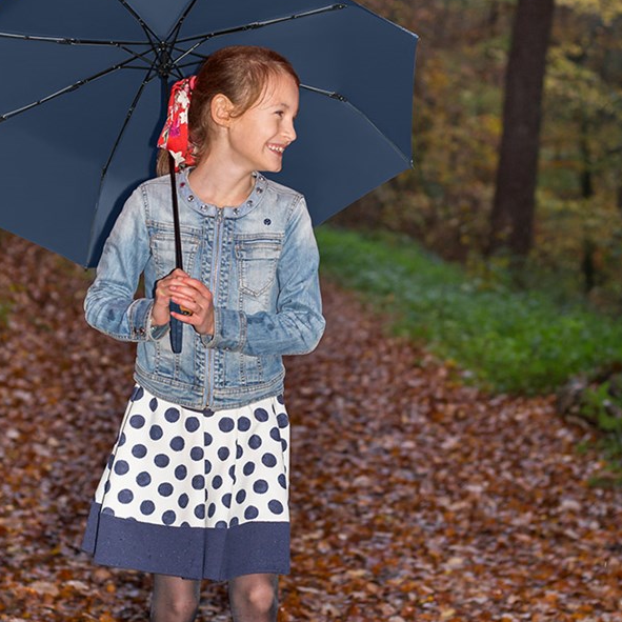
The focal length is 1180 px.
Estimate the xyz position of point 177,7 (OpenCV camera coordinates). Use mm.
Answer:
(-374, -849, 3283)

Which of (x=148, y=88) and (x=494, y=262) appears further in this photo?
(x=494, y=262)

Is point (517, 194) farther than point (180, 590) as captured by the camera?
Yes

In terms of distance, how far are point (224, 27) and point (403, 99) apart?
0.58 metres

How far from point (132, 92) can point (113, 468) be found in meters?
1.10

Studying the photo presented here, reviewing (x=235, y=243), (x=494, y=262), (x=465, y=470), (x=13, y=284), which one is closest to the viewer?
(x=235, y=243)

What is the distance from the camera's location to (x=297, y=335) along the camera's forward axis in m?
3.16

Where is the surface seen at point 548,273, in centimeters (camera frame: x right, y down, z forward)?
(345, -55, 1715)

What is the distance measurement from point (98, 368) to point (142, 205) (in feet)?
26.3

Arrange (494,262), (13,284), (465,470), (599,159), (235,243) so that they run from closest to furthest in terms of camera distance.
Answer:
1. (235,243)
2. (465,470)
3. (13,284)
4. (494,262)
5. (599,159)

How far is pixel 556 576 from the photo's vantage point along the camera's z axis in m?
6.34

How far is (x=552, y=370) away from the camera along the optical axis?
10239mm

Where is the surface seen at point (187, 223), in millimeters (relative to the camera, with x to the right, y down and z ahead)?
(-341, -242, 3258)

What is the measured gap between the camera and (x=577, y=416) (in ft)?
30.4

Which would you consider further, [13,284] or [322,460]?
[13,284]

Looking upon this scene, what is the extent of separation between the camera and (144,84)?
345 cm

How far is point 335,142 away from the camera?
140 inches

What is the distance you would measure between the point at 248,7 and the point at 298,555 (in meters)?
3.92

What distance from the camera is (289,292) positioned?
10.8ft

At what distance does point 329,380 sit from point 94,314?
27.7 ft

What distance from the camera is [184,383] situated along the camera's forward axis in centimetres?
323

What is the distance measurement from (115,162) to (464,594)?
350 cm

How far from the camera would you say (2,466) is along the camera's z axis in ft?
25.2
